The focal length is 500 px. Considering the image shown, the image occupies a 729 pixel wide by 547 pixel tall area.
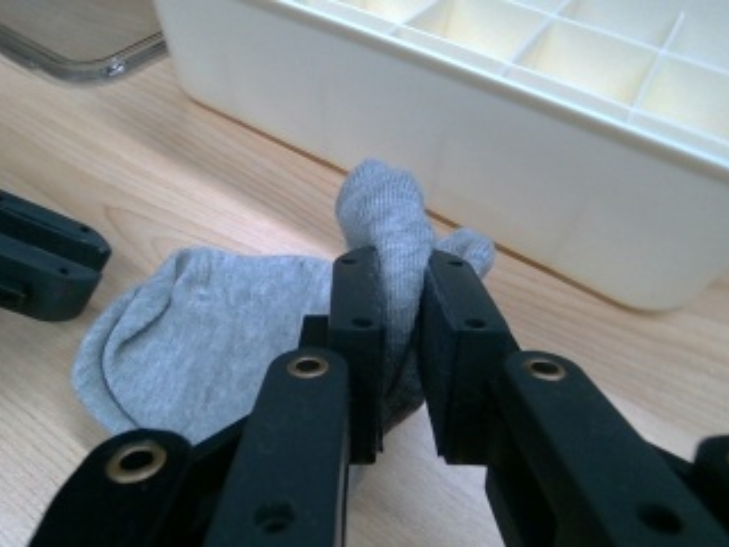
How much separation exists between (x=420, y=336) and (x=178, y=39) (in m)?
0.216

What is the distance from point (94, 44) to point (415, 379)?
0.313 meters

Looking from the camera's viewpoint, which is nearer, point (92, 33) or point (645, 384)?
point (645, 384)

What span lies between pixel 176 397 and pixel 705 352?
0.655 ft

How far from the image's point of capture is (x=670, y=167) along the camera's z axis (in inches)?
5.94

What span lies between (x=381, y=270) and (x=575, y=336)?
128mm

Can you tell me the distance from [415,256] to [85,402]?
12.4 cm

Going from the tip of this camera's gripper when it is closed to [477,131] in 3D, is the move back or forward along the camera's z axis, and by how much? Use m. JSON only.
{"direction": "forward", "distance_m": 0.068}

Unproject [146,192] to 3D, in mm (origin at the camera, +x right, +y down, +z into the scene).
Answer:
(-101, -38, 228)

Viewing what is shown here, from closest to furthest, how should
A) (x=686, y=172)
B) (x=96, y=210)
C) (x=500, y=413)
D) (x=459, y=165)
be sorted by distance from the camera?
1. (x=500, y=413)
2. (x=686, y=172)
3. (x=459, y=165)
4. (x=96, y=210)

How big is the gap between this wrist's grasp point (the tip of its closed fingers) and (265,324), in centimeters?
8.2

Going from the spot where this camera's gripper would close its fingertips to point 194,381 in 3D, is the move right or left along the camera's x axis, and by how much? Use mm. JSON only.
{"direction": "left", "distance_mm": 65}

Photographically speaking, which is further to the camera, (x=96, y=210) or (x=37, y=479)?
(x=96, y=210)

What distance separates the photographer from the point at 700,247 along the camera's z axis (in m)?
0.167

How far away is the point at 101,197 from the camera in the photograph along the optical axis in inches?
8.82

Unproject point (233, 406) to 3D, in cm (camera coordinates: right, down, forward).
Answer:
(-4.3, 4.4, 16.3)

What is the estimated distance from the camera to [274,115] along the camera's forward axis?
0.238 meters

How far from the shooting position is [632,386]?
18.5 cm

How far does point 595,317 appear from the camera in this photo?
0.665ft

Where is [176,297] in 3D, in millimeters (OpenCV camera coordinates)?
(-70, 9, 184)

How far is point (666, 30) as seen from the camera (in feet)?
0.837

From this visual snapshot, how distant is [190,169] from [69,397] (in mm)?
119

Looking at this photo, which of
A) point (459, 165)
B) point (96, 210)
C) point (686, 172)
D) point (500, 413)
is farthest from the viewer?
point (96, 210)

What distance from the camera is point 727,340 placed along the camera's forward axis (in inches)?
7.89

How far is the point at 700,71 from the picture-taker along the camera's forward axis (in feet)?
0.790

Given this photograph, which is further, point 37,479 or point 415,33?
point 415,33

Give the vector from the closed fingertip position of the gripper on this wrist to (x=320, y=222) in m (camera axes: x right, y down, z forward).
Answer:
(-0.027, -0.030, 0.112)
